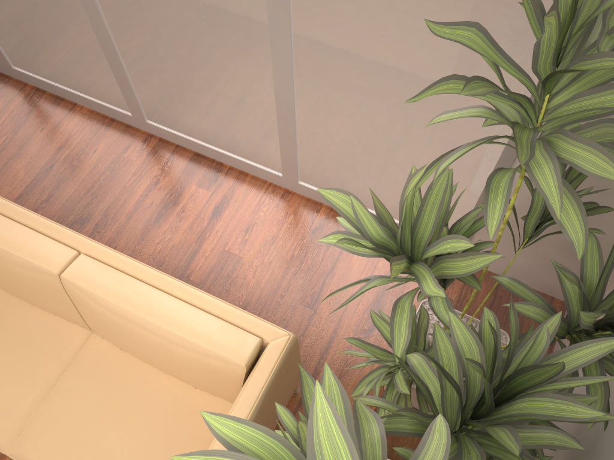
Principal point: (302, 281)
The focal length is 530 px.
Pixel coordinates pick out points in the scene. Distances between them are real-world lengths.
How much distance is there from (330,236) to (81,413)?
1375mm

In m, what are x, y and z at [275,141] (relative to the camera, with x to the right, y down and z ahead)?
(-0.14, -0.72, 2.74)

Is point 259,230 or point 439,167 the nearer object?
point 439,167

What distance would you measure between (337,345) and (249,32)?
1.50m

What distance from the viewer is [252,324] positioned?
1914 mm

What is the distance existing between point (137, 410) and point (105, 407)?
5.2 inches

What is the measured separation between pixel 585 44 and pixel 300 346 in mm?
1856

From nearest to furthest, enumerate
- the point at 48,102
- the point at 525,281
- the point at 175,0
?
the point at 175,0
the point at 525,281
the point at 48,102

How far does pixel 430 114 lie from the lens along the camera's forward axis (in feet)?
6.85

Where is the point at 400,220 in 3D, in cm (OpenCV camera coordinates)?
(24, -15, 132)

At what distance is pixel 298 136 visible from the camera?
2.61 m

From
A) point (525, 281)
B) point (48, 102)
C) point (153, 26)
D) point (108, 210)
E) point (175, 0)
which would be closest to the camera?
point (175, 0)

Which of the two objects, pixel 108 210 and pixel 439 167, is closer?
pixel 439 167

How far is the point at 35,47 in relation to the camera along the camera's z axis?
9.97ft

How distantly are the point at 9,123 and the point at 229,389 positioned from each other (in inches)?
98.0

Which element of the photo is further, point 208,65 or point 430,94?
point 208,65

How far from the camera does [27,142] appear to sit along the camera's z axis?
328cm

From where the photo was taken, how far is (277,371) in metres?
1.87

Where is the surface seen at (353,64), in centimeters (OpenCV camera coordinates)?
(20, -84, 206)

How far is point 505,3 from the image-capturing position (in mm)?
1578

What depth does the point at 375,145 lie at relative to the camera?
7.87 feet

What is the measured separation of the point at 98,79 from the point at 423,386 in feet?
8.58

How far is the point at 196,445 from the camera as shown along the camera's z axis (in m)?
2.12
